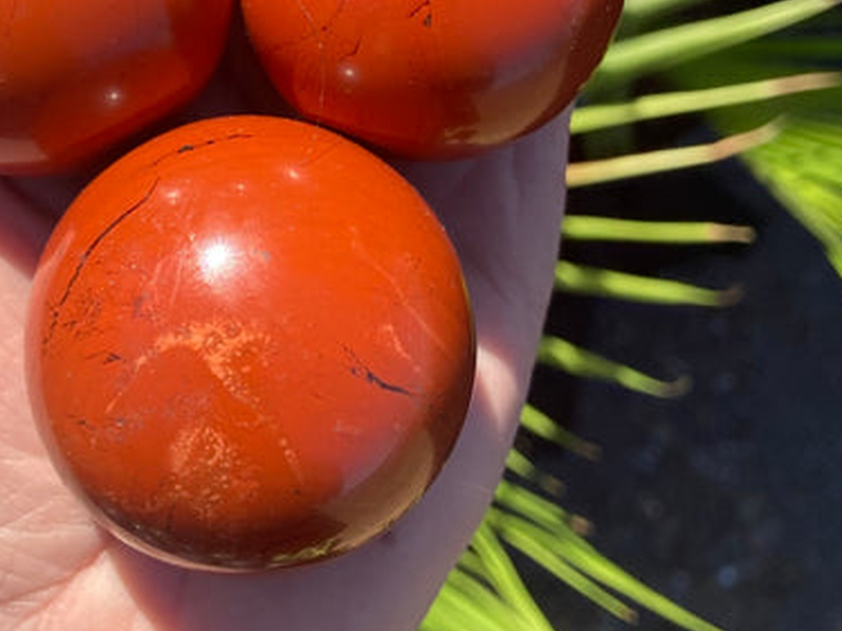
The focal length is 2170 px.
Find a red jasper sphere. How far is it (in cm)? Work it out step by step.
Location: (248, 344)
Opposite edges: (243, 115), (257, 569)
Apparent size = sqrt((257 - 243)**2 + (569 - 115)**2) = 454 px
True size ~ 4.4 cm
Depth = focal length * true size / apparent size = 2170 * 4.4 / 454 = 21.0 cm
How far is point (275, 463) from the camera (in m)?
0.206
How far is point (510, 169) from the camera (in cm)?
26.4
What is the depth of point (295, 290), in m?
0.208
